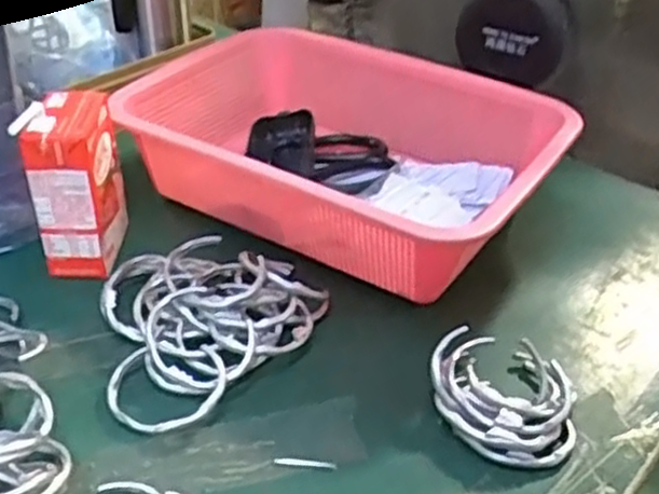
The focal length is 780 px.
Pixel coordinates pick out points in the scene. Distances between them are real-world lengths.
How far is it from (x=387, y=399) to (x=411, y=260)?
0.286 feet

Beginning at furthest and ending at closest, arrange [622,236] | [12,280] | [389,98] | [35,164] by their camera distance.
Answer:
[389,98] → [622,236] → [12,280] → [35,164]

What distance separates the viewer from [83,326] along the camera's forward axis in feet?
1.594

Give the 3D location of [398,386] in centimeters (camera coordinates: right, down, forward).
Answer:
(4.0, 8.0, 45.2)

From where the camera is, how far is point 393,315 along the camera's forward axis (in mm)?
506

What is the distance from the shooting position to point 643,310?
509mm

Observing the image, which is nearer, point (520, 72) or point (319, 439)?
point (319, 439)

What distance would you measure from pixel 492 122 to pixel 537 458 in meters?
0.287

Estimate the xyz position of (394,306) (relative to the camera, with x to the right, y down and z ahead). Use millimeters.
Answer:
(42, 39, 509)

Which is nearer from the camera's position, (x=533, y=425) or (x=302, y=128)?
(x=533, y=425)

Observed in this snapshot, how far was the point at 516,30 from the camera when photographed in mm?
667

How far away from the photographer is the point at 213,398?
16.60 inches

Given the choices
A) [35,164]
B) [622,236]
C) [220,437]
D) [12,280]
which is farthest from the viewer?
[622,236]

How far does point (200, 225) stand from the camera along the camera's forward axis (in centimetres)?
58.1

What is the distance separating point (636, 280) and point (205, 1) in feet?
5.283

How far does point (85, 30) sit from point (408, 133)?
1.067 feet

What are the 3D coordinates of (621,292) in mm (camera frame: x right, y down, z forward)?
(194, 30, 527)

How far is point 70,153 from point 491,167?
31.0cm

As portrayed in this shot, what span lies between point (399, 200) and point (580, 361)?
0.536 ft

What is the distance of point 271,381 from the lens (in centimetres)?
45.2

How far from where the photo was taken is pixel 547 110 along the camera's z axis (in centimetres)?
57.4

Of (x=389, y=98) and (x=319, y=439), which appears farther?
(x=389, y=98)

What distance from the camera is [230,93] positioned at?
0.650 m
